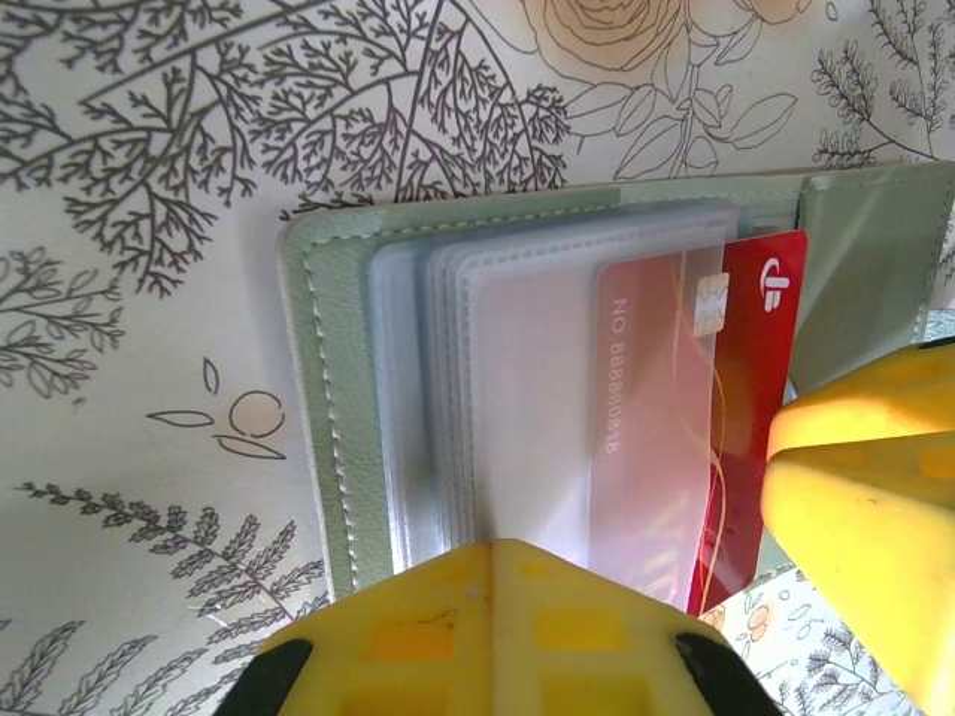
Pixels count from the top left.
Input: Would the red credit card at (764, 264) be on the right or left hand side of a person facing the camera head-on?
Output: left
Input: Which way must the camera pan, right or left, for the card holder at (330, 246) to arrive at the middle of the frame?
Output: left
